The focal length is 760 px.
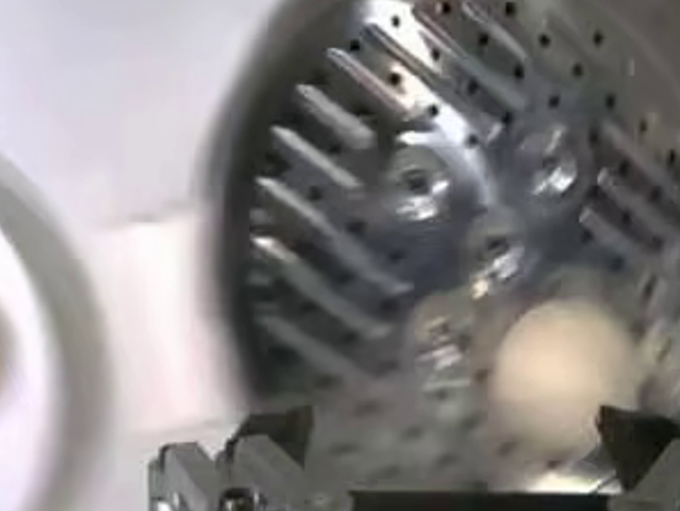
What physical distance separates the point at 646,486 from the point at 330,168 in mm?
233

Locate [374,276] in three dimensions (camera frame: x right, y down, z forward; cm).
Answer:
(1.7, 1.0, 36.5)

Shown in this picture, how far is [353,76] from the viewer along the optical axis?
1.188ft

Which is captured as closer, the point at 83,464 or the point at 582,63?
the point at 582,63

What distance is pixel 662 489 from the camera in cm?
15.5

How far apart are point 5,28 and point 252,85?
24.3cm

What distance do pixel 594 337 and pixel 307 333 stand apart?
0.449ft

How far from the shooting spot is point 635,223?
1.309 ft

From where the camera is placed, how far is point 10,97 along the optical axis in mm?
471

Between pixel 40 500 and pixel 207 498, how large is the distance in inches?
14.30

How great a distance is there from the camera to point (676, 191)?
405 millimetres

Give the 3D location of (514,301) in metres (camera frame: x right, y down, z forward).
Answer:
(0.089, 0.023, 0.381)

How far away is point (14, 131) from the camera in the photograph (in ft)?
1.55

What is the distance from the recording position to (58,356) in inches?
18.74

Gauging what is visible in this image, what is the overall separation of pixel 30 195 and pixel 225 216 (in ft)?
0.76

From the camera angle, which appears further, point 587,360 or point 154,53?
point 154,53

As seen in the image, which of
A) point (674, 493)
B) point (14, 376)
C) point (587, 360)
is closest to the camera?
point (674, 493)

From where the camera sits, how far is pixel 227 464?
16.9 centimetres

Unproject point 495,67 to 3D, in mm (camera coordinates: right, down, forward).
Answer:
(80, -96, 380)

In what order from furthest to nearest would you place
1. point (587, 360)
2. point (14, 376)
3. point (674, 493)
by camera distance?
point (14, 376)
point (587, 360)
point (674, 493)

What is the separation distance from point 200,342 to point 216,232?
1.75 inches

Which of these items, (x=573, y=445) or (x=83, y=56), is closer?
(x=573, y=445)

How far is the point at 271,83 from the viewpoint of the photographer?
13.19 inches
